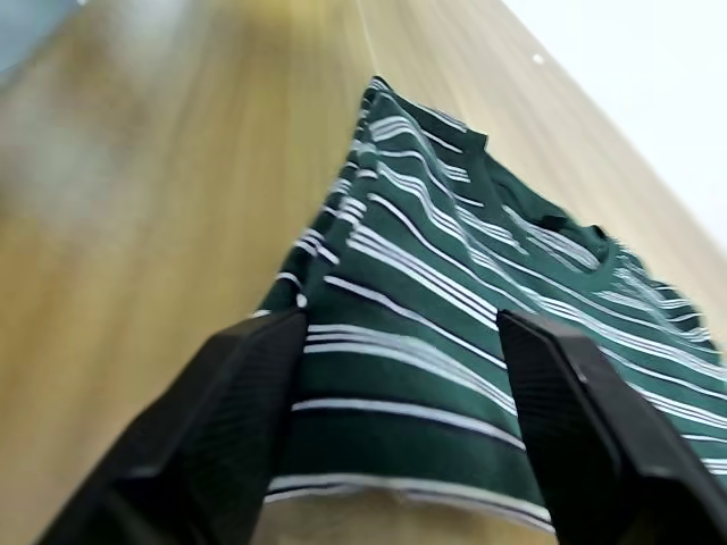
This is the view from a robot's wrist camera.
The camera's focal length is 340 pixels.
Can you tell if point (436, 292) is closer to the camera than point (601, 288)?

Yep

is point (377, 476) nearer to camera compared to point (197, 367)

Nope

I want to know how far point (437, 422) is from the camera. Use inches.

4.1 inches

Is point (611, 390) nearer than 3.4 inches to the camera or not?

Yep

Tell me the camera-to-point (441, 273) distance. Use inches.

5.9 inches

